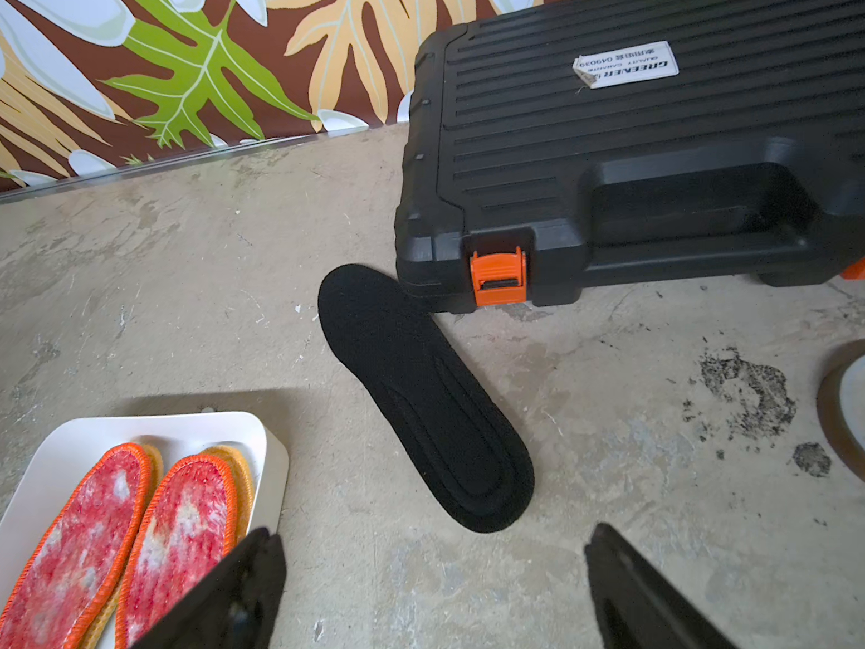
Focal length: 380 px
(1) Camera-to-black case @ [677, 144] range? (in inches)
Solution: Roughly 9.2 inches
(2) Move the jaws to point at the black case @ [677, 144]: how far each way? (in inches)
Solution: Right by 6.0 inches / up by 3.2 inches
